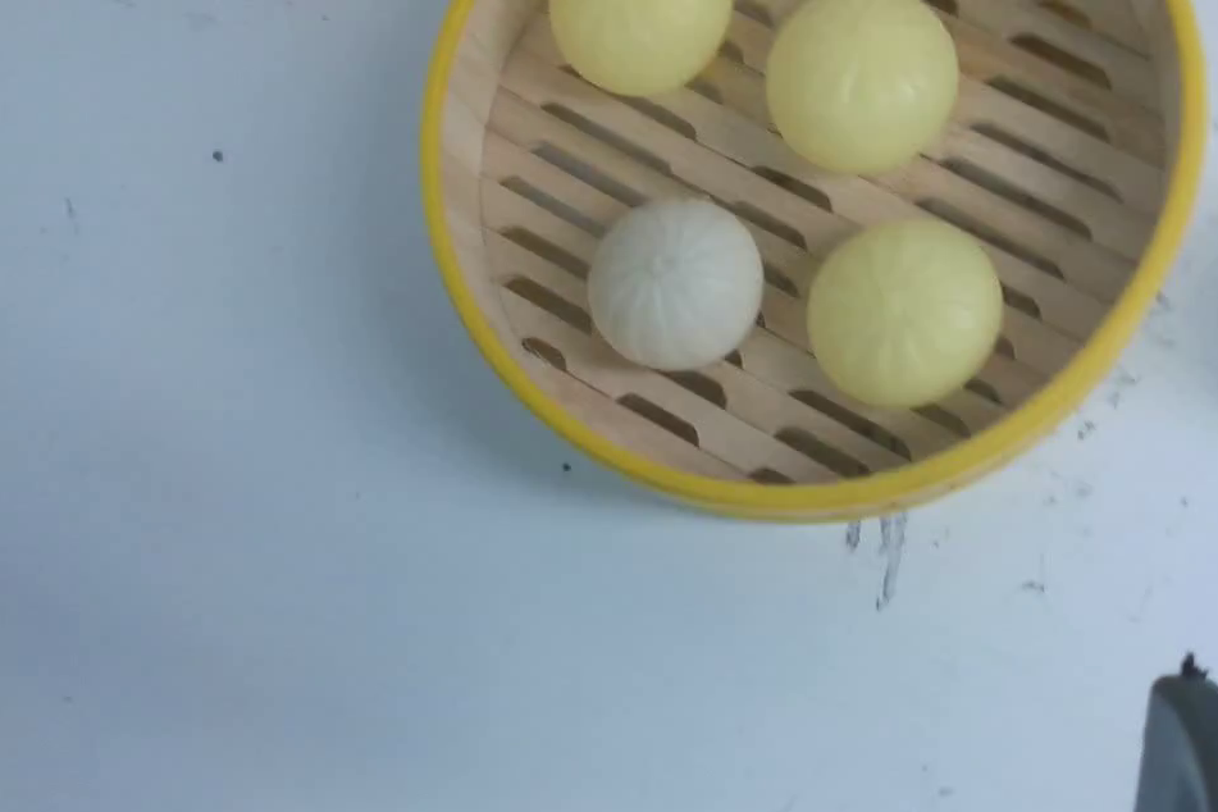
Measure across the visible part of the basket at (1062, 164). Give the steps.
Actual size: about 21.2 cm
Opposite edges: (438, 259), (1172, 259)
Size in pixels = 1172 - 438 = 734 px
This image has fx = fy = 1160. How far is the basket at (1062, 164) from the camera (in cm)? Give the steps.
Distance from the camera = focal length * actual size / size in pixels = 1160 * 21.2 / 734 = 33.5 cm
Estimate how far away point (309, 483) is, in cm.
43.3
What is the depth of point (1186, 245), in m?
0.37
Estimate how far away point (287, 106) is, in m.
0.45
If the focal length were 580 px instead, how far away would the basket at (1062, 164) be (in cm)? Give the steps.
Distance from the camera = focal length * actual size / size in pixels = 580 * 21.2 / 734 = 16.8 cm
